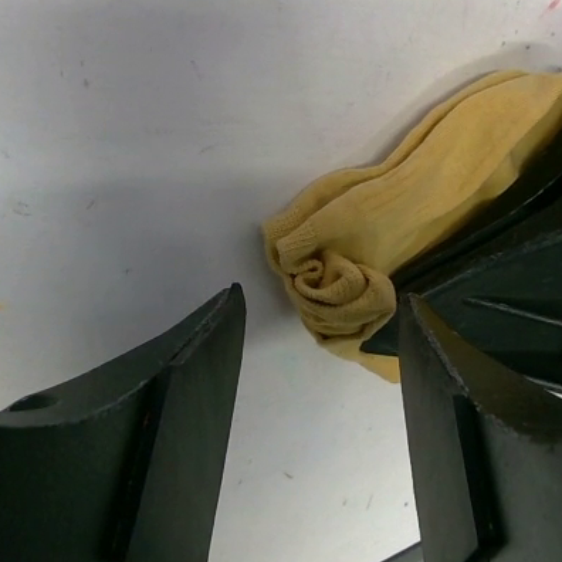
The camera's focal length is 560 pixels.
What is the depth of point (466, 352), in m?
0.10
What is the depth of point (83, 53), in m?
0.12
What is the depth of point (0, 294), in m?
0.13
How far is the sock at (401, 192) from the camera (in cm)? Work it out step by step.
True size ~ 9.7 cm
Endpoints: (311, 333), (472, 82)
Size in pixels = sqrt((472 - 311)**2 + (333 - 82)**2) = 298 px
Distance from the camera = focal length * true size / size in pixels = 560 * 9.7 / 298 = 18.2 cm
